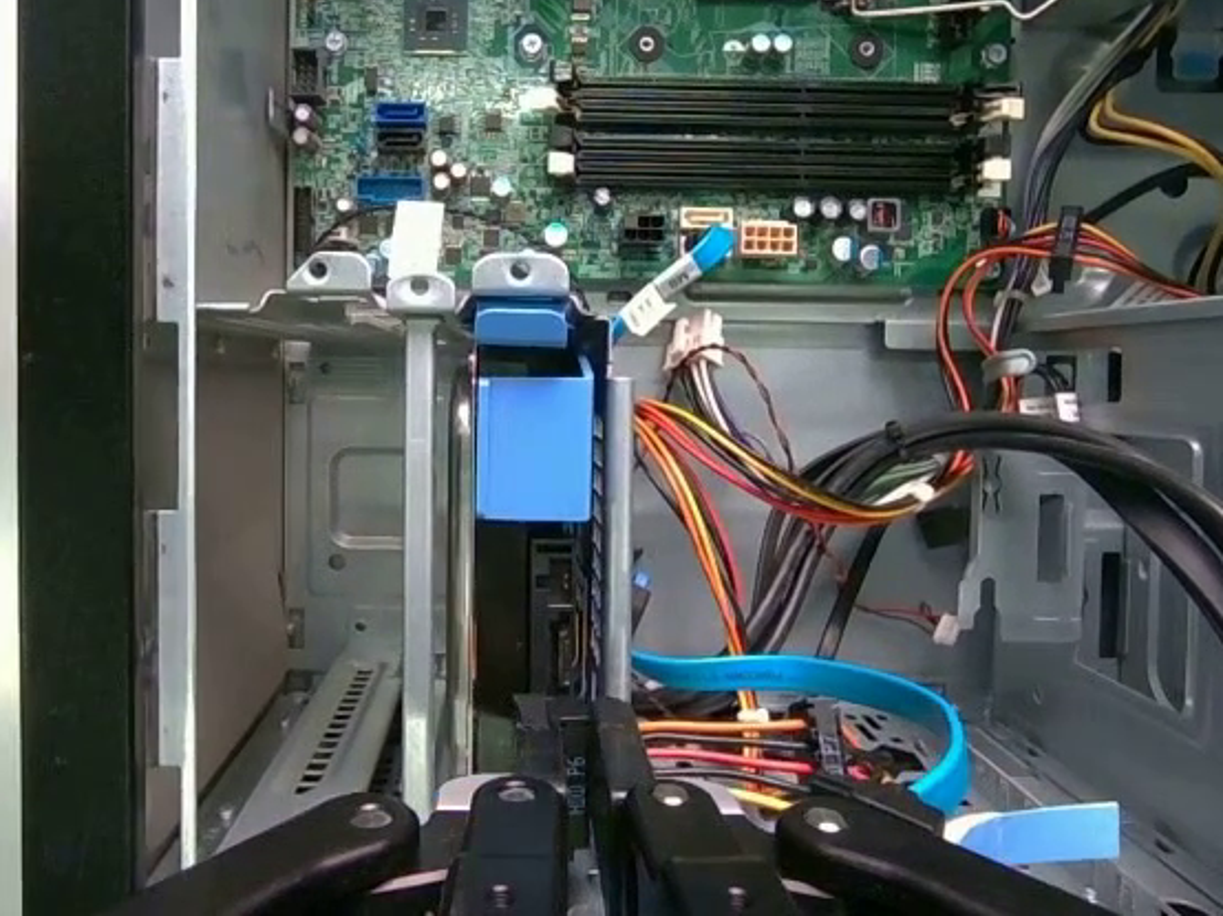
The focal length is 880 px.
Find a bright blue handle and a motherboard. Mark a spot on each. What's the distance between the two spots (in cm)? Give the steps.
Bright blue handle: pixel (862, 685), depth ≈ 18.4 cm
Motherboard: pixel (608, 56), depth ≈ 29.7 cm
Difference in the image plane ≈ 18.2 cm
Depth difference = 29.7 − 18.4 = 11.3 cm
Distance = √(difference in the image plane² + depth difference²) = √(18.2² + 11.3²) = 21.4 cm
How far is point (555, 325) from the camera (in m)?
0.153
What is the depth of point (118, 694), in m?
0.143
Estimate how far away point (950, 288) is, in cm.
28.4
